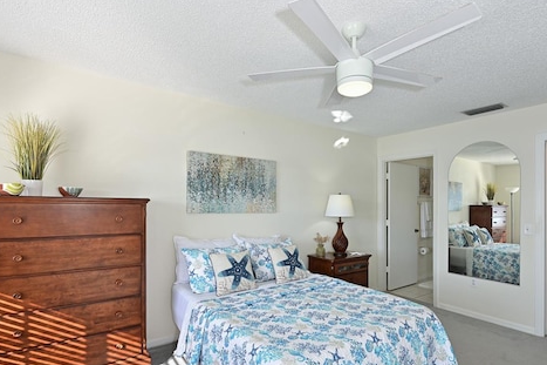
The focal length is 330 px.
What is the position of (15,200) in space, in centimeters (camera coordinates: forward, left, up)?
(233, 167, -12)

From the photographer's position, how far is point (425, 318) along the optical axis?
2189 millimetres

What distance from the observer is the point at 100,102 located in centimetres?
314

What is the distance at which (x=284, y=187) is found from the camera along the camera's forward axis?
4.21 metres

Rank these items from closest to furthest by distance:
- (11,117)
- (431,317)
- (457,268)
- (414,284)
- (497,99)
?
(431,317)
(11,117)
(497,99)
(457,268)
(414,284)

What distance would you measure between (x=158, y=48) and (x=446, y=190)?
377 cm

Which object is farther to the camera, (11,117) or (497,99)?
(497,99)

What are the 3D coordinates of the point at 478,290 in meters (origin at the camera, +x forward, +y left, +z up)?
(3.86, -2.58, -1.35)

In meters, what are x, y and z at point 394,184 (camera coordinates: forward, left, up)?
(5.22, -1.99, -0.05)

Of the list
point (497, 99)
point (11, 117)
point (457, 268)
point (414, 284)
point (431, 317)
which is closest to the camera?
point (431, 317)

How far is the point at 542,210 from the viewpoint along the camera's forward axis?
132 inches

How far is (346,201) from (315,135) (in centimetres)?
101

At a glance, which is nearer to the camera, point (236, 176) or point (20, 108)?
point (20, 108)

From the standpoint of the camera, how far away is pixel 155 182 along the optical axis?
3.36 m

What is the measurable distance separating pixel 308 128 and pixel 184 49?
7.46 ft

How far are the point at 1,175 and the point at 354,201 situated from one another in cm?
401

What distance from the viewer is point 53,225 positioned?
96.6 inches

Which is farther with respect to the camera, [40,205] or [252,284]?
[252,284]

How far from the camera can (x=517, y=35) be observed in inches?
83.0

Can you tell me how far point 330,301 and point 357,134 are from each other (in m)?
3.11

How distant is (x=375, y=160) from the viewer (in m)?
5.27

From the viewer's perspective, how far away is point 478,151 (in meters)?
4.04

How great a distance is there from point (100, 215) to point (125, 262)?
16.3 inches
